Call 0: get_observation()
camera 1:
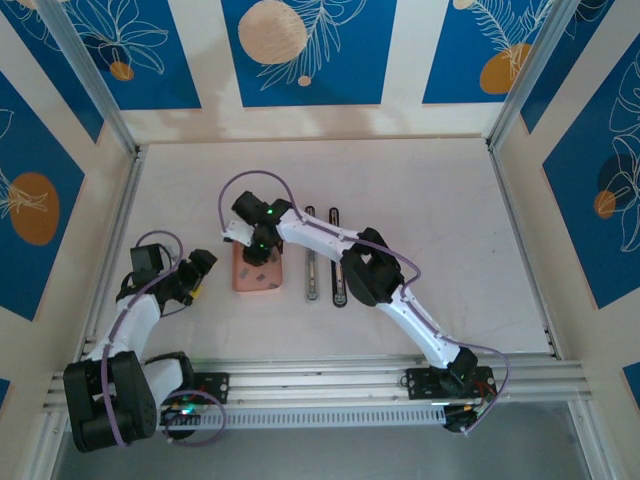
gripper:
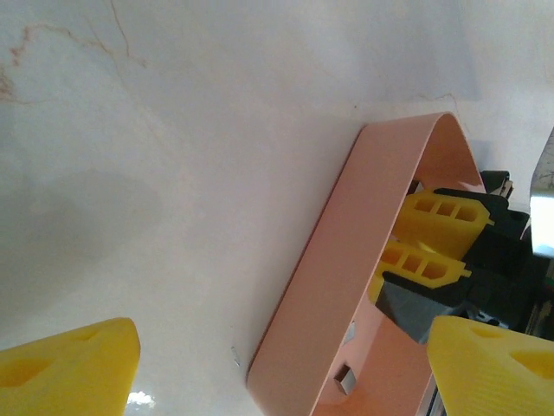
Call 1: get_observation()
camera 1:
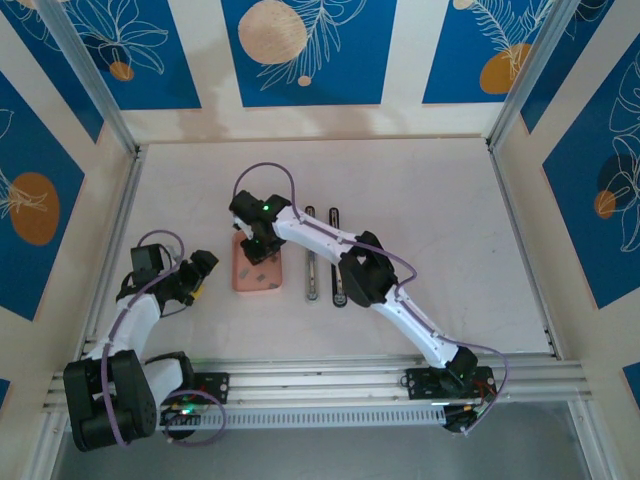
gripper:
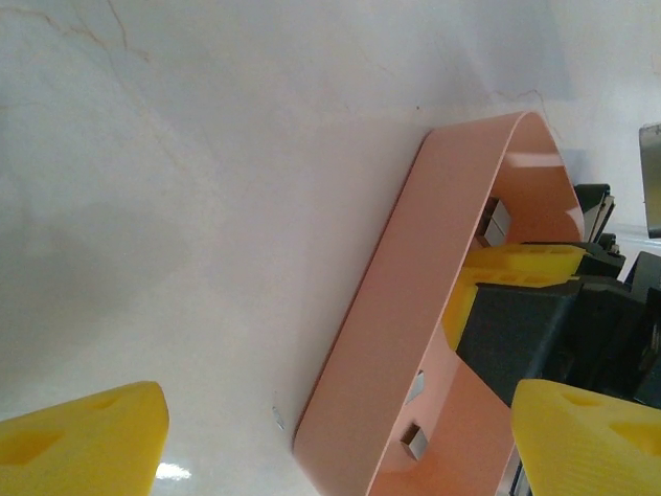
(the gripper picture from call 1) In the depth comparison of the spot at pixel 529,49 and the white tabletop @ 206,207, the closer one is the white tabletop @ 206,207.
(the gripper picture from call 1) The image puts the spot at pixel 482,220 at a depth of 9 inches.
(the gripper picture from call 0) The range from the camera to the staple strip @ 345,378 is 9 inches.
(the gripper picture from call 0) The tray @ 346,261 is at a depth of 6 inches.
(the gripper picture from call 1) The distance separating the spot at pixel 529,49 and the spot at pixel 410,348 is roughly 8 inches.
